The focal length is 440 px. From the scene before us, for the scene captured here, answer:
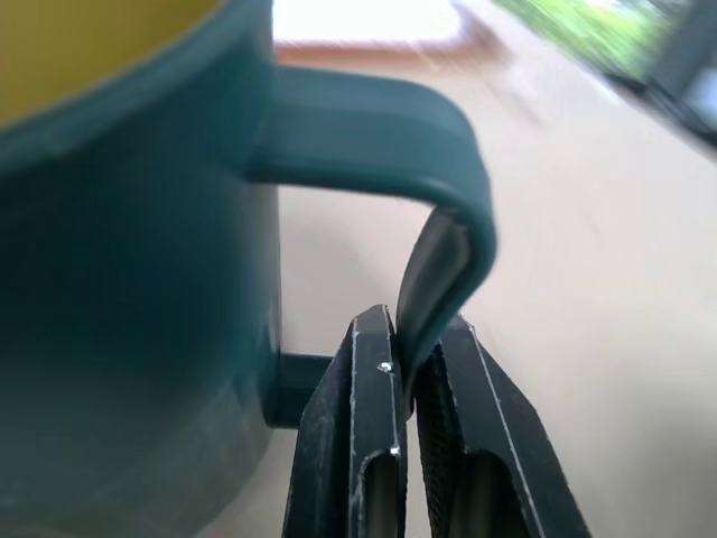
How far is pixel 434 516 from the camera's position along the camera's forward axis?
2.75 inches

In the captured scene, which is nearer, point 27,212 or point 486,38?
point 27,212

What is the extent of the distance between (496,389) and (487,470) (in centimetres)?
1.2

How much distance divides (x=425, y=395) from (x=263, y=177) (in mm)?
44

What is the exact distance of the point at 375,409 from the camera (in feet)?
0.206

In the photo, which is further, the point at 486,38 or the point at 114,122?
the point at 486,38

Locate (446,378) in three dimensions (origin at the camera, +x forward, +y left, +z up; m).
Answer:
(0.067, -0.014, -0.017)

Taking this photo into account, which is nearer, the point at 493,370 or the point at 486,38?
the point at 493,370

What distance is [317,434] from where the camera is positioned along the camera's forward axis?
0.062 m

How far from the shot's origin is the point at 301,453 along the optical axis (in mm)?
61

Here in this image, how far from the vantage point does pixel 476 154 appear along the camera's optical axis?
6.3 cm

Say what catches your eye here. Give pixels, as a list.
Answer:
- handle [447, 262]

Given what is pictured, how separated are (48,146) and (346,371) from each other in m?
0.048

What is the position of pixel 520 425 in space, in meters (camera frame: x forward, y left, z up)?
(0.062, -0.024, -0.022)

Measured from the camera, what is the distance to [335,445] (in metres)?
0.060

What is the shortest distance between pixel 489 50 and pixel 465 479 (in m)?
0.301

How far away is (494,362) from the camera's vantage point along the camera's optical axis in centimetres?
7.0

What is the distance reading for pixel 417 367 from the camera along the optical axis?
7.4 centimetres
